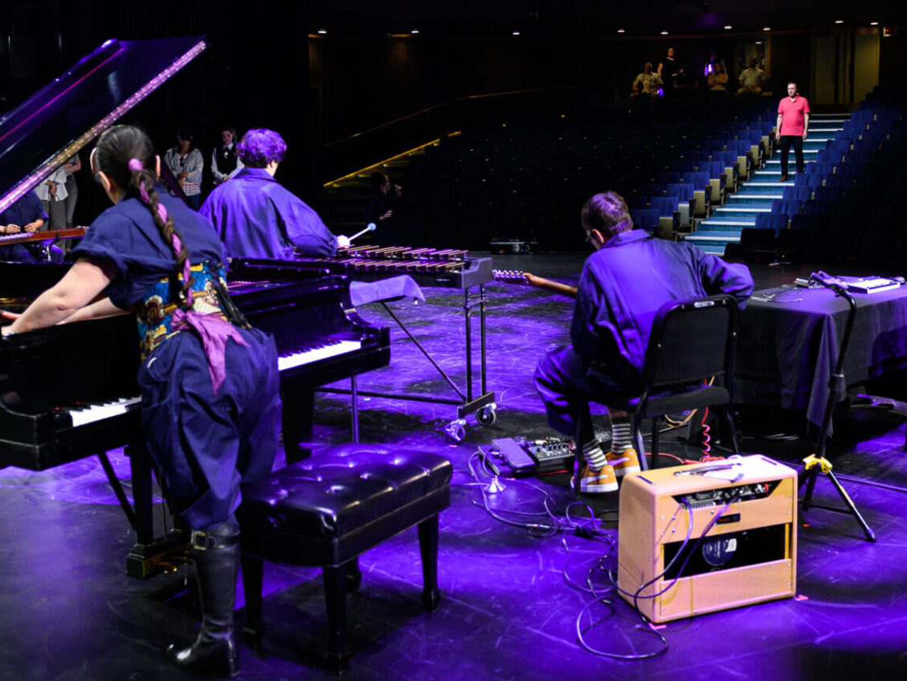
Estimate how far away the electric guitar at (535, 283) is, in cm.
385.9
